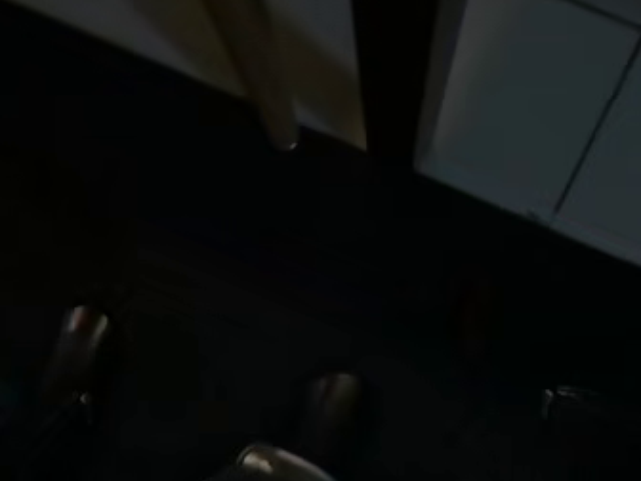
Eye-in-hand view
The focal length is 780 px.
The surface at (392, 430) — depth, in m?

approximately 0.646 m

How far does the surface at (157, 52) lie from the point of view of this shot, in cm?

approximately 67.4 cm

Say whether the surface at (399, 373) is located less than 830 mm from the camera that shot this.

yes

